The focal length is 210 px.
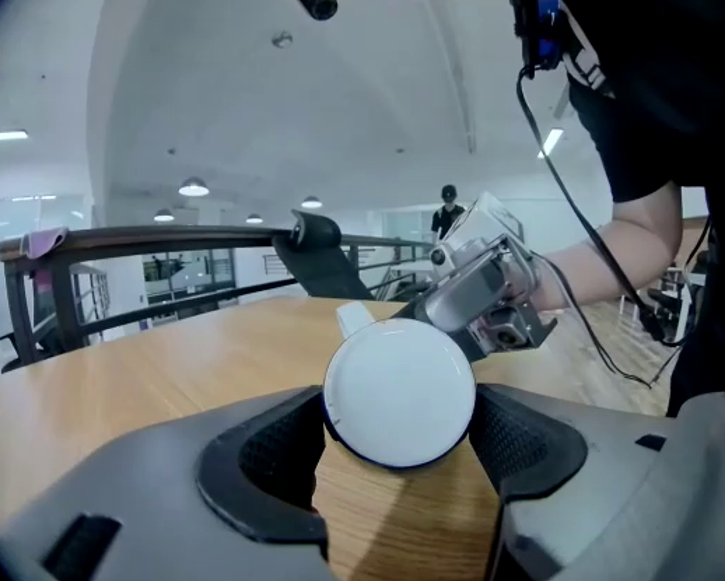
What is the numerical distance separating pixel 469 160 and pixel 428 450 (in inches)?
221.49

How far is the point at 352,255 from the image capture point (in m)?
1.515

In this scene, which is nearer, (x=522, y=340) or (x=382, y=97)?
(x=522, y=340)

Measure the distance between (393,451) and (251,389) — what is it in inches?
8.11

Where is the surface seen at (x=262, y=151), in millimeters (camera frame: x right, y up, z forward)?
(-2086, 2748, 3658)

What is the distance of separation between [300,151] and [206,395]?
15.972 feet

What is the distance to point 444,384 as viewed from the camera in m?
0.086

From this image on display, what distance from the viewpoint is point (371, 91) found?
7.859ft

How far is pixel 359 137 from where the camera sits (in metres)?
3.569

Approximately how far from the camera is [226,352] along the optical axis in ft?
1.062

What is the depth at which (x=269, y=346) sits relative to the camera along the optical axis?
34.8cm

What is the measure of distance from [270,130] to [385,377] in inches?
174.46

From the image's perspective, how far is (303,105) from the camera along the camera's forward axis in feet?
8.518

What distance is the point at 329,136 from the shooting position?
3.477m

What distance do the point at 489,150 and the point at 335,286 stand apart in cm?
509.8

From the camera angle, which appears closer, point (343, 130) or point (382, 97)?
point (382, 97)

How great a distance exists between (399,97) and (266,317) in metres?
3.677

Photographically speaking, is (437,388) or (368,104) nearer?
(437,388)

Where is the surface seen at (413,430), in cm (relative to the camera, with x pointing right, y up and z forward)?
(2.2, -6.4, 8.5)

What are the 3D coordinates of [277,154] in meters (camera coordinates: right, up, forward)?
(-1.829, 2.789, 3.854)

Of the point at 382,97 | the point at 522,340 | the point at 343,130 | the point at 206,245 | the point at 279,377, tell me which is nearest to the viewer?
the point at 522,340

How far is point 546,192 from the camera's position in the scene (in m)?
3.558

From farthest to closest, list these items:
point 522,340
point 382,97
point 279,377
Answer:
point 382,97, point 279,377, point 522,340
